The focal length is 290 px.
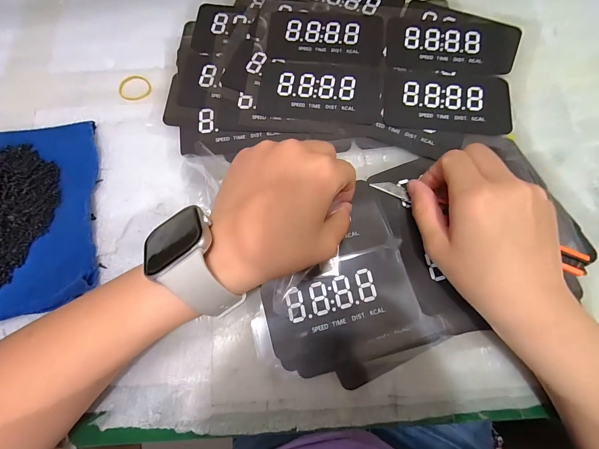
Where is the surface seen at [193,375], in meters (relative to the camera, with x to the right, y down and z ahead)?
(-0.079, 0.113, 0.217)

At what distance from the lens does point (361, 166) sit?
10.12 inches

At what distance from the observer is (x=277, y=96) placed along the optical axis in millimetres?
269

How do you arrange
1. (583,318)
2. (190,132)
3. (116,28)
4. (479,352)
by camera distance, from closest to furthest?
1. (583,318)
2. (479,352)
3. (190,132)
4. (116,28)

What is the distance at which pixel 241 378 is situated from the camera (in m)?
0.22

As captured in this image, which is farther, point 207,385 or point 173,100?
point 173,100

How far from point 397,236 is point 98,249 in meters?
0.25

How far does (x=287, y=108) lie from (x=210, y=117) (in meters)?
0.07

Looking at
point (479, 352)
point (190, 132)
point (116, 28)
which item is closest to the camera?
point (479, 352)

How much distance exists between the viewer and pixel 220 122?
0.872 ft

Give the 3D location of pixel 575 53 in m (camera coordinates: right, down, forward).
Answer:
(0.261, -0.162, 0.276)

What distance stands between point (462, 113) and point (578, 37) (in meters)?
0.15

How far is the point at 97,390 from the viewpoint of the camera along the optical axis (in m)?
0.19

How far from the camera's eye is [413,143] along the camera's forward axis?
10.15 inches

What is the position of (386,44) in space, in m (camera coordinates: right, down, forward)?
(0.084, -0.173, 0.279)

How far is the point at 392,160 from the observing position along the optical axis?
0.26 m

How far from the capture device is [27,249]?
24.1 centimetres

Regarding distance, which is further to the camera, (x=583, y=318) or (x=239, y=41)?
(x=239, y=41)

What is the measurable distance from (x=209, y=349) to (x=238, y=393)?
39mm

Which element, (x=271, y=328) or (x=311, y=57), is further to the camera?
(x=311, y=57)

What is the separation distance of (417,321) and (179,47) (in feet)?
1.08

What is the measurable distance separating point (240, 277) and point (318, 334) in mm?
93

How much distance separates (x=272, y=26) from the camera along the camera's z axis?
0.29m
